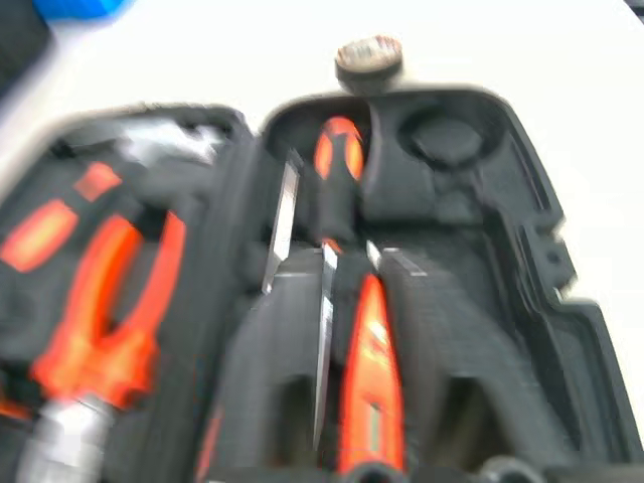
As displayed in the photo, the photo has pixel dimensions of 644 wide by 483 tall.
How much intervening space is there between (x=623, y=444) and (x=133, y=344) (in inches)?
6.72

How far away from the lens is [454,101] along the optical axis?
0.232 metres

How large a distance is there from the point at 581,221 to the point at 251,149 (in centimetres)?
17.3

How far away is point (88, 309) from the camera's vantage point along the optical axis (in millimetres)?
167

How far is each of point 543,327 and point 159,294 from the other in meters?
0.153

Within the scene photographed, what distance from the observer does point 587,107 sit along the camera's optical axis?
9.54 inches

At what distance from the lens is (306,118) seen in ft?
0.803

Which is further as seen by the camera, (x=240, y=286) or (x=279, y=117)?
(x=279, y=117)

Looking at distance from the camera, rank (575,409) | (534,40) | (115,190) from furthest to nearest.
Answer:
1. (534,40)
2. (115,190)
3. (575,409)

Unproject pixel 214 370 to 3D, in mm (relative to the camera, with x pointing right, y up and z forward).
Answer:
(-40, -47, 149)

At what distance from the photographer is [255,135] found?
8.86 inches

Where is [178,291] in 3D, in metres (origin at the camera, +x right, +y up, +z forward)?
(-0.060, -0.020, 0.167)

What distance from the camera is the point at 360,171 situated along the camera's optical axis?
0.679ft

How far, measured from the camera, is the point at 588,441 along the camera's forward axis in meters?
0.120

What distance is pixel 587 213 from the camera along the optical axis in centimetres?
19.7

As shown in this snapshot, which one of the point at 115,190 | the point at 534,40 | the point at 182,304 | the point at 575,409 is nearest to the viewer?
the point at 575,409

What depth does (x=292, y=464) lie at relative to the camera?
0.192ft

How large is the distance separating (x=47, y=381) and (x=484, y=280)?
0.181m

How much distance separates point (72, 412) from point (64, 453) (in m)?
0.014

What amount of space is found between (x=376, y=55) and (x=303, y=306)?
0.890ft

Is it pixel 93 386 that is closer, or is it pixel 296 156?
pixel 93 386

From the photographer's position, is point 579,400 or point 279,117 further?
point 279,117

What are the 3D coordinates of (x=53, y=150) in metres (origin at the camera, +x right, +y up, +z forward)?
(-0.168, 0.059, 0.247)
